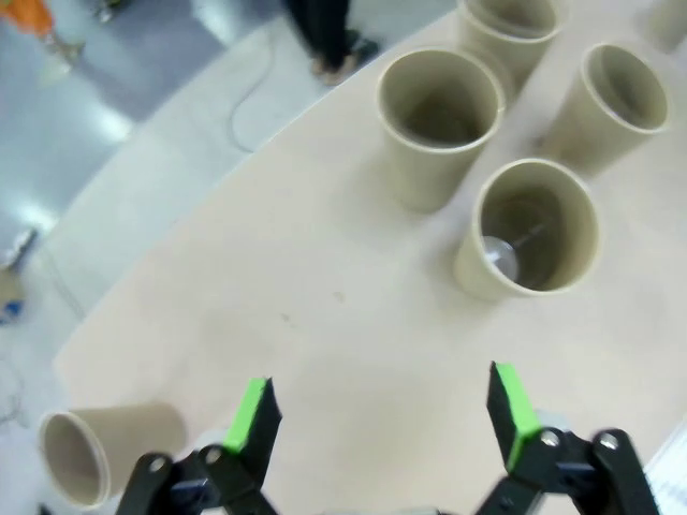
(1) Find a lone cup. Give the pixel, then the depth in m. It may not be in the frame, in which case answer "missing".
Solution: (91, 470), 0.29 m
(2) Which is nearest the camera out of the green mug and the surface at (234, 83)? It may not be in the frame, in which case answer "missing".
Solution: missing
